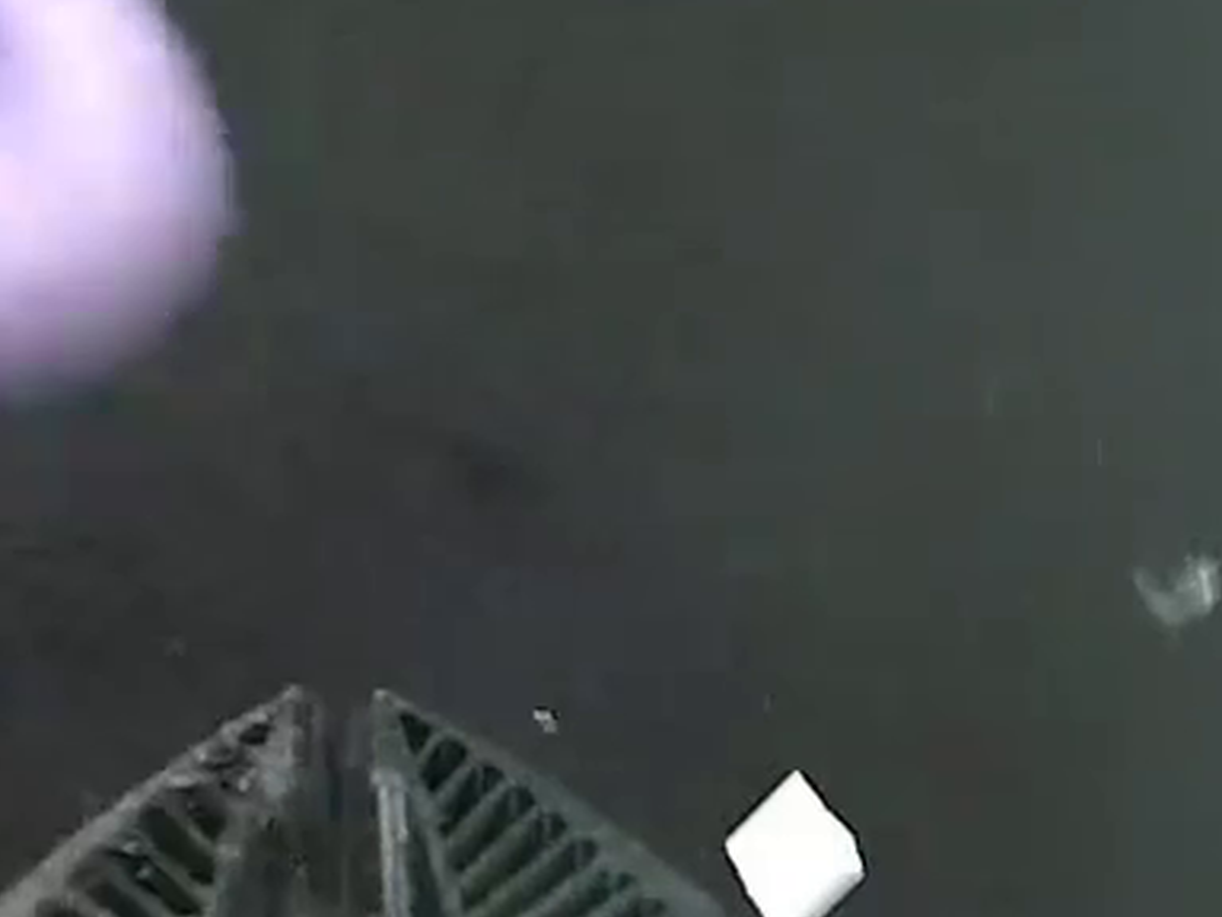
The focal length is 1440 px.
Would the white scrap at (790, 858) go between two walls 1.9 inches apart?
Yep.
Find the depth of the white scrap at (790, 858). [inches] Just the number.
11.2
